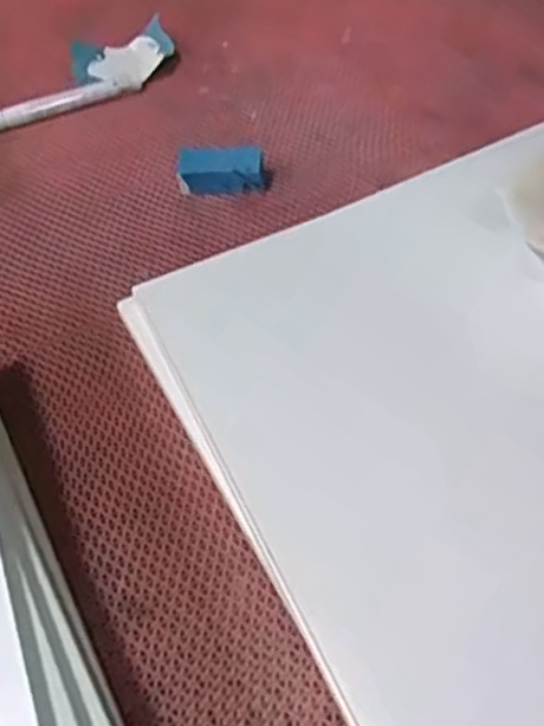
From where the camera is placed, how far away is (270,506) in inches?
15.11

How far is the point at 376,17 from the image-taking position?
0.68m

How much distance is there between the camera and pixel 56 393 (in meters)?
0.46

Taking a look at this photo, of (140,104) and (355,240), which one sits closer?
(355,240)

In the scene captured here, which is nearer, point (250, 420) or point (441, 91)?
point (250, 420)

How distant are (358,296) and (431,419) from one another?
0.279 feet

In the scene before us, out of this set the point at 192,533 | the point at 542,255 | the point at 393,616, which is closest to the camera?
the point at 393,616

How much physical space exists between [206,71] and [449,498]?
44.1 centimetres

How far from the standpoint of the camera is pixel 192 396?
16.62 inches

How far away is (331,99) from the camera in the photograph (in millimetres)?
612

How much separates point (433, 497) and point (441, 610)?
6.0 centimetres

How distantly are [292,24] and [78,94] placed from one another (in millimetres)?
205

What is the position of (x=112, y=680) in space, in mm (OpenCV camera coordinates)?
(-73, 145, 344)

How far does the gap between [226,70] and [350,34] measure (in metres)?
0.11

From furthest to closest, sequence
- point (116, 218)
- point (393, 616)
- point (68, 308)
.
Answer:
point (116, 218) > point (68, 308) > point (393, 616)

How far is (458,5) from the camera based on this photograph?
0.68 meters

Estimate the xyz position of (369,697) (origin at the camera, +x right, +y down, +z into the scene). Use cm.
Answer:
(4.2, 14.5, 32.4)

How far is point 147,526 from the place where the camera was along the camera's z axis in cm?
39.7

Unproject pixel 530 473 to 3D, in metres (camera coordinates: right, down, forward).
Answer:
(0.135, 0.058, 0.393)

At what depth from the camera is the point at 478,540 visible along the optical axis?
1.241 feet

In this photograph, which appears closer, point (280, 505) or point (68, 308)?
point (280, 505)

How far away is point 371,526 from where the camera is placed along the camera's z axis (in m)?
0.38

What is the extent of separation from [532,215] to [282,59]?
0.996ft
